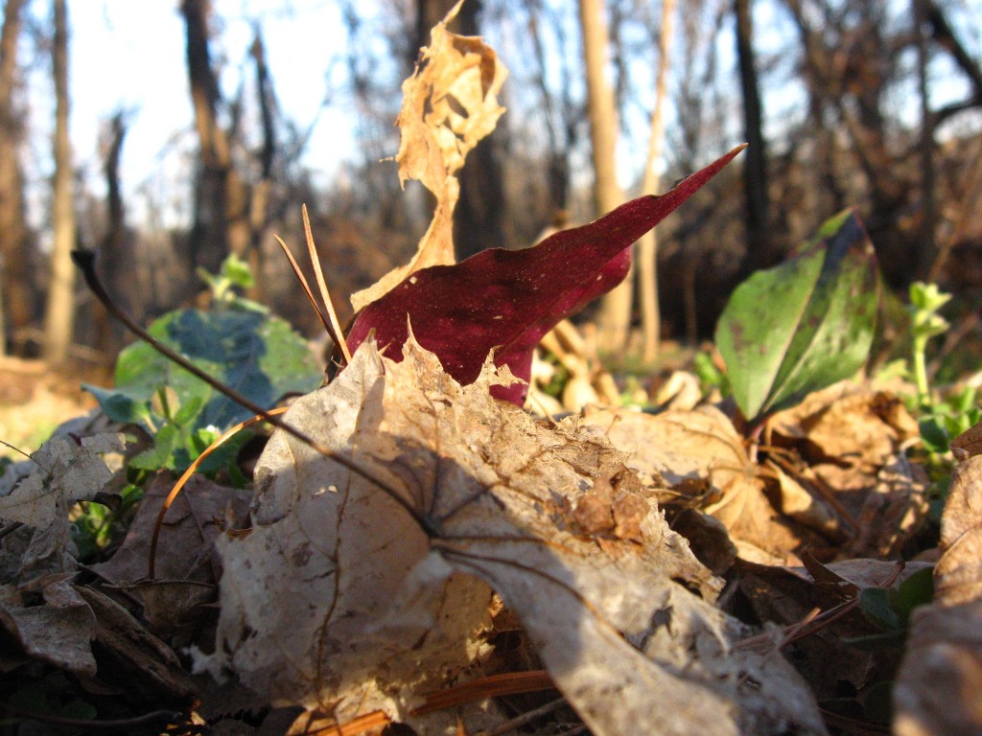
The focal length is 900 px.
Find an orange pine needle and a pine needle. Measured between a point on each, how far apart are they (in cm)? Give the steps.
Orange pine needle: at (188, 477), depth ≈ 15.1 cm
Pine needle: at (324, 288), depth ≈ 14.5 cm
Offset across the image ≈ 3.9 cm
Depth offset = 15.1 − 14.5 = 0.6 cm
Straight-line distance = √(offset across the image² + depth offset²) = √(3.9² + 0.6²) = 3.9 cm
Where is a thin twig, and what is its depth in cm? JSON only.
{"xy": [237, 397], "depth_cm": 11.4}
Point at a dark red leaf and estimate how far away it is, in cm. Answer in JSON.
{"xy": [516, 290], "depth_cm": 15.0}
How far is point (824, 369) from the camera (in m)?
0.206
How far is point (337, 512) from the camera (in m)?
0.125
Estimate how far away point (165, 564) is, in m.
0.149
